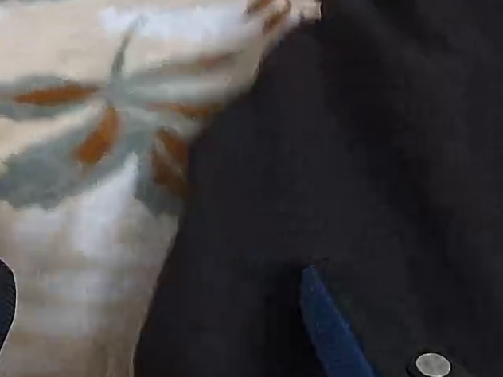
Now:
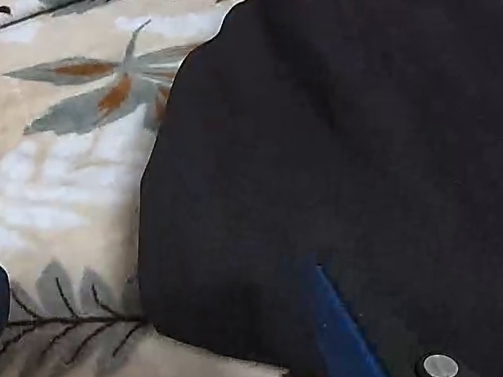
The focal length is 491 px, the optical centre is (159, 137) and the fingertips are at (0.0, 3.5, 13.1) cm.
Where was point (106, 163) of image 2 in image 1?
[81, 263]
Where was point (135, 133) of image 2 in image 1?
[123, 210]
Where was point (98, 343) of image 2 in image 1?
out of view
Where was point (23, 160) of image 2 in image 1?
out of view
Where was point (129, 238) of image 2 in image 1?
out of view
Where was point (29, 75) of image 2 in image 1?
out of view
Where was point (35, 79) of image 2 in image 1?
out of view
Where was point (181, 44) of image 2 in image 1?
[186, 55]
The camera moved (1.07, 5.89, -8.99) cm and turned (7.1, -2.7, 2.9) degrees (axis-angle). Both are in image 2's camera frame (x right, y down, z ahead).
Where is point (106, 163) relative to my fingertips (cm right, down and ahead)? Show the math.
Match in image 1: (81, 263)
Lens distortion: small
Without the rotation = (81, 263) rotated by (-7.1, 2.7, -2.9) degrees = (110, 333)
Disparity in y = 333 − 163 = 170 px
Pixels from centre = 333 − 137 = 196 px
Depth = (focal length × move down − pixels from centre × move ahead) / disparity = (491 × 5.89 − 196 × (-8.99)) / 170 = (2891.99 − (-1762.04)) / 170 = 4654.03 / 170 = 27.4 cm
Right of the camera = (x − centre x) × depth / focal length = (106 − 159) × 27.4 / 491 = -3.0 cm
Down from the camera = (y − centre y) × depth / focal length = (163 − 137) × 27.4 / 491 = 1.5 cm
From the fingertips = (right, down, depth) − fingertips = (-3.0, 1.5, 27.4) − (0.0, 3.5, 13.1) = (-3.0, -2.0, 14.3) cm
If I closed now, would that point be between the fingertips? no
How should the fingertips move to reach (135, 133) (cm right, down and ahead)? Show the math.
Match in image 1: (123, 210)
Lens distortion: small
Without the rotation = (123, 210) rotated by (-7.1, 2.7, -2.9) degrees = (151, 275)
Disparity in y = 275 − 133 = 142 px
Pixels from centre = 275 − 137 = 138 px
Depth = (focal length × move down − pixels from centre × move ahead) / disparity = (491 × 5.89 − 138 × (-8.99)) / 142 = (2891.99 − (-1240.62)) / 142 = 4132.61 / 142 = 29.1 cm
Right of the camera = (x − centre x) × depth / focal length = (135 − 159) × 29.1 / 491 = -1.4 cm
Down from the camera = (y − centre y) × depth / focal length = (133 − 137) × 29.1 / 491 = -0.2 cm
From the fingertips = (right, down, depth) − fingertips = (-1.4, -0.2, 29.1) − (0.0, 3.5, 13.1) = (-1.4, -3.7, 16.0) cm
If I closed now, would that point be between the fingertips? no
